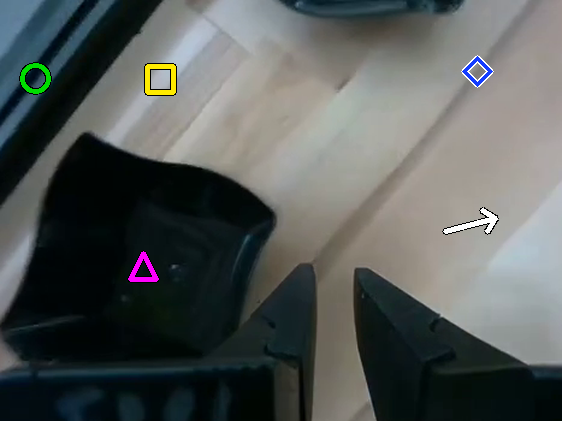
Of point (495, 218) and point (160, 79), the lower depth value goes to point (495, 218).
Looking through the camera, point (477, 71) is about 146mm away.
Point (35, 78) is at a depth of 177mm.
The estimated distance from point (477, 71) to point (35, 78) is 186mm.
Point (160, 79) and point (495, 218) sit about 153mm from each other.
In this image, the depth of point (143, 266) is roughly 165mm.
